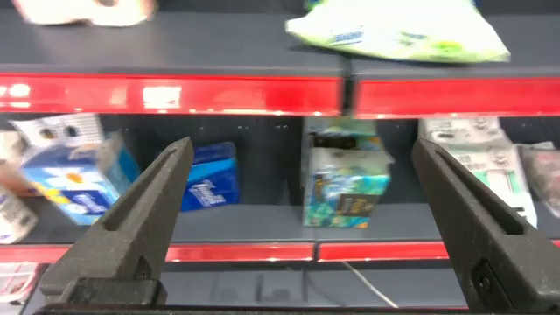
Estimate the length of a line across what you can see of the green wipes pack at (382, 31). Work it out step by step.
Actual span ≈ 19.7 cm
Edge pixels: (286, 31), (494, 31)
Span in the image = 494 - 286 = 208 px
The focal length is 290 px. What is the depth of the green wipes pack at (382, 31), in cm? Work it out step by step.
Distance = focal length · actual span / span in the image = 290 · 19.7 / 208 = 27.5 cm
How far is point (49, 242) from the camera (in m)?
0.624
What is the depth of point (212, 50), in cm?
32.1
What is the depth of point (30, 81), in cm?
29.8
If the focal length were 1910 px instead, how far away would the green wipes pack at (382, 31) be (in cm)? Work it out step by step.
Distance = focal length · actual span / span in the image = 1910 · 19.7 / 208 = 180.9 cm
